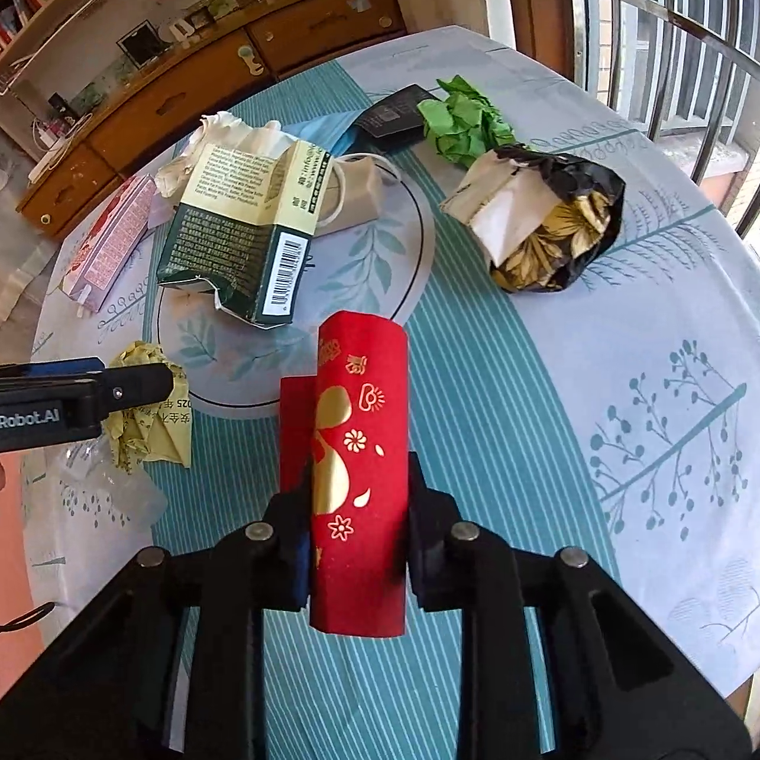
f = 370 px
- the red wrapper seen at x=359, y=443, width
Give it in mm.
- roughly 25 mm
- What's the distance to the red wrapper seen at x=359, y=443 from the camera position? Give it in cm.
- roughly 9.1 cm
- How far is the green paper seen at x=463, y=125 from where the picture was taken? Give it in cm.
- roughly 15.3 cm
